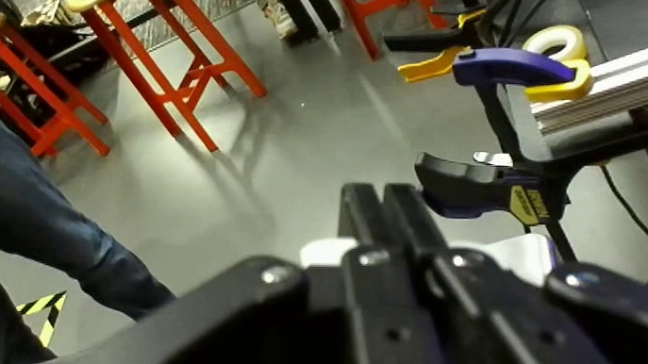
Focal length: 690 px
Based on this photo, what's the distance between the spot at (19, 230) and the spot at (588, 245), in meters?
approx. 1.191 m
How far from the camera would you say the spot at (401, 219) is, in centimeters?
approx. 14.9 cm
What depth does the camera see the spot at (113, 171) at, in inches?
approx. 110.6 in
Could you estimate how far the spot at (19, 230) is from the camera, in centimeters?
approx. 134.0 cm
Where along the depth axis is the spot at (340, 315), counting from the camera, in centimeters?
approx. 12.1 cm
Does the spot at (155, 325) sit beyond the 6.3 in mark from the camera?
nope
